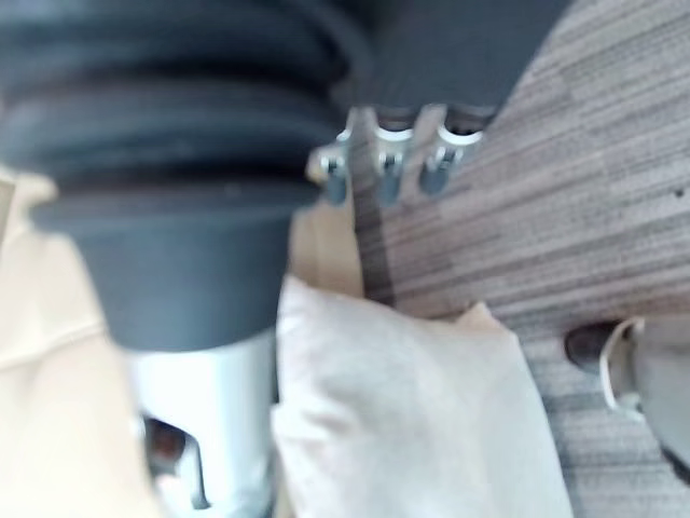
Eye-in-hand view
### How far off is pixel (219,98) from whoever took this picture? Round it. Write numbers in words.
Four centimetres.

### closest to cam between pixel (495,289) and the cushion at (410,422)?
The cushion at (410,422).

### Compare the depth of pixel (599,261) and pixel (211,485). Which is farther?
Pixel (599,261).

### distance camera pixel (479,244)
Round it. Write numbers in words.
Fifty-three centimetres.

